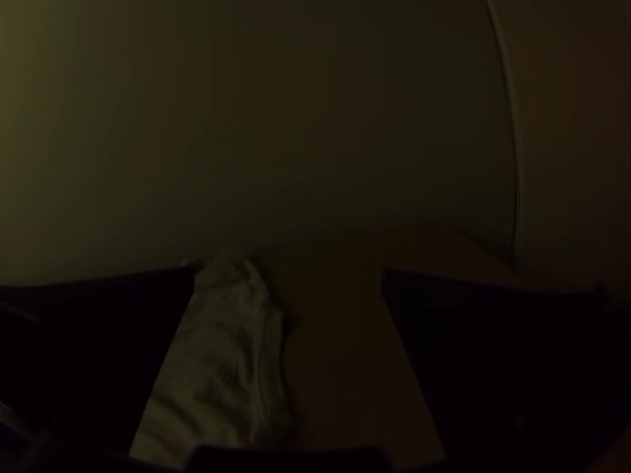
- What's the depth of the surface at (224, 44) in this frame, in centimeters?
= 46.0
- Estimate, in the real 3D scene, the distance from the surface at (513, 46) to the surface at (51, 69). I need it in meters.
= 1.088
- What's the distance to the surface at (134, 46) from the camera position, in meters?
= 0.435
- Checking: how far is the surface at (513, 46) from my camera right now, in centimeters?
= 47.3
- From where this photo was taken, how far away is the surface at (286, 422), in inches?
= 8.1
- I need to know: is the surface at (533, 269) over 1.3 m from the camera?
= No
